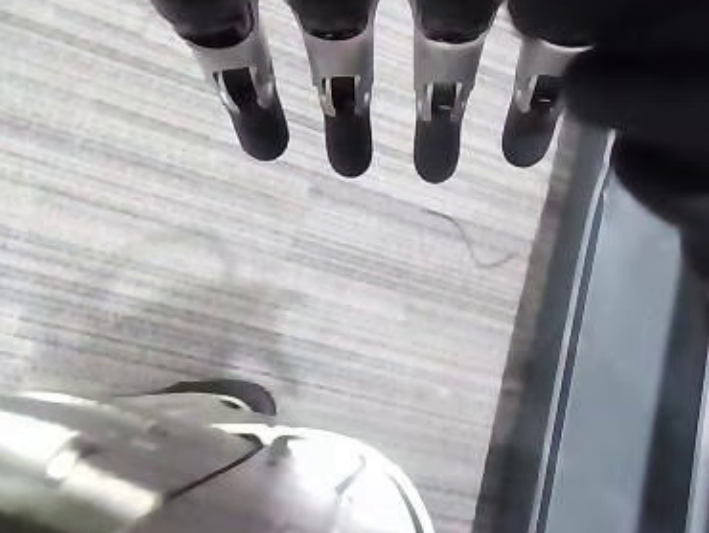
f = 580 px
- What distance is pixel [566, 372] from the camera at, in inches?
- It's 19.4 inches away.
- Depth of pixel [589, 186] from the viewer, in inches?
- The depth is 20.8 inches.
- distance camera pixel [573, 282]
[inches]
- It's about 19.3 inches away.
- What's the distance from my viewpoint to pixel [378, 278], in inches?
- About 22.9 inches.
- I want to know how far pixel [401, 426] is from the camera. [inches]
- Estimated at 22.3 inches.
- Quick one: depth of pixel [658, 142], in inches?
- Looks like 2.5 inches.
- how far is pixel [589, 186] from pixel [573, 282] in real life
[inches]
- Somewhere around 3.9 inches.
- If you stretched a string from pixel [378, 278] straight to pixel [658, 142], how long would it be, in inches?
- About 20.4 inches apart.
